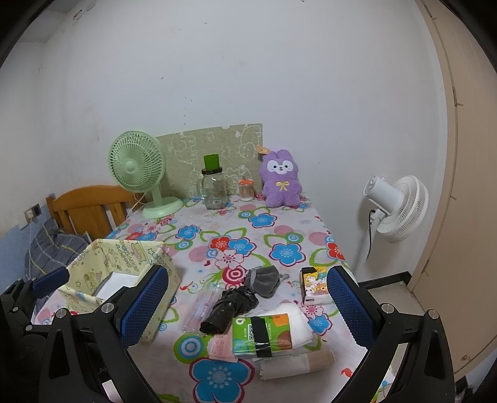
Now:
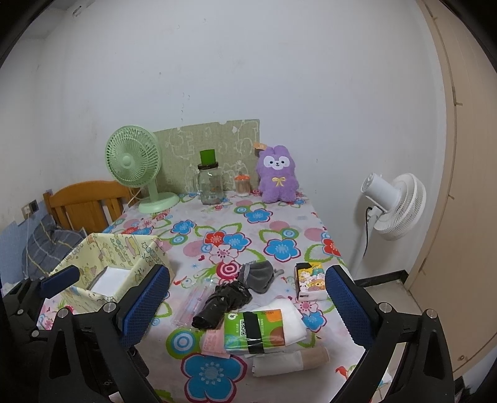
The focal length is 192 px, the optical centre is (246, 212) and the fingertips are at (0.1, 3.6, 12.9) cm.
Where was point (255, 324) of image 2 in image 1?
[262, 328]
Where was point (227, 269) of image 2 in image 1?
[233, 274]
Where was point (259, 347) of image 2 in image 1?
[267, 351]
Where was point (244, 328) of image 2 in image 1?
[252, 333]
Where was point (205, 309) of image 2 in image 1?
[212, 314]
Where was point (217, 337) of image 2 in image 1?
[224, 341]
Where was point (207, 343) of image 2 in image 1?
[215, 348]
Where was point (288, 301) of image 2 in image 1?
[294, 305]
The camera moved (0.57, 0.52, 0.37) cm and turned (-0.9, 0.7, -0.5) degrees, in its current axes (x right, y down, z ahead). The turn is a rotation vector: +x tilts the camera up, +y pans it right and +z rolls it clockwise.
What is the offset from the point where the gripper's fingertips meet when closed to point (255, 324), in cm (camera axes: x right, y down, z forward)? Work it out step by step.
In image 1: (262, 328)
Lens distortion: too large to triangulate
Depth by eye ≈ 20.4 cm
Right of the camera ≈ 1.0 cm
Down from the camera ≈ 13.6 cm
Offset = (right, down, depth) - fingertips = (1.0, 13.6, 20.4) - (0.1, 3.6, 12.9) = (0.9, 10.0, 7.5) cm
Between the fingers? no
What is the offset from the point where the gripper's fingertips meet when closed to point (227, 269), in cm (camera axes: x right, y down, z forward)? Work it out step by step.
In image 1: (233, 274)
Lens distortion: small
Corrected for the turn = (233, 274) rotated by (0.9, -0.7, 0.5) degrees = (230, 271)
Disparity in x = 230 - 227 = 3 px, too small to triangulate
Depth by eye ≈ 36.3 cm
Right of the camera ≈ -3.8 cm
Down from the camera ≈ 11.3 cm
Offset = (right, down, depth) - fingertips = (-3.8, 11.3, 36.3) - (0.1, 3.6, 12.9) = (-3.9, 7.7, 23.4) cm
Between the fingers? no
